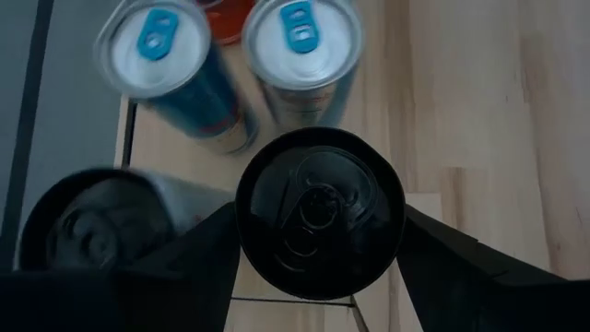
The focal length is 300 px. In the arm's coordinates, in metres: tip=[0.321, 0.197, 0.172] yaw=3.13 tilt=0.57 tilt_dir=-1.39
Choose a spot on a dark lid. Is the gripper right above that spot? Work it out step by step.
Dark lid: pixel (317, 207)
Going straight down, the gripper lands at: (324, 220)
Offset right in the picture ~ -0.002 m
Offset up in the picture ~ 0.003 m
Picture right, in the arm's axes = (cos(yaw), sin(yaw)) = (cos(3.13), sin(3.13)) = (-1.000, 0.012)
Picture up, in the arm's axes = (-sin(yaw), cos(yaw)) = (-0.012, -1.000)
Move = offset right * picture right + offset up * picture up = -0.002 * (-1.000, 0.012) + 0.003 * (-0.012, -1.000) = (0.002, -0.003) m
Target = tip + move = (0.321, 0.197) + (0.002, -0.003) = (0.323, 0.194) m
Distance to move = sqrt(0.002**2 + (-0.003)**2) = 0.004 m
Lined up (within 0.02 m)? 0.004 < 0.02, so yes
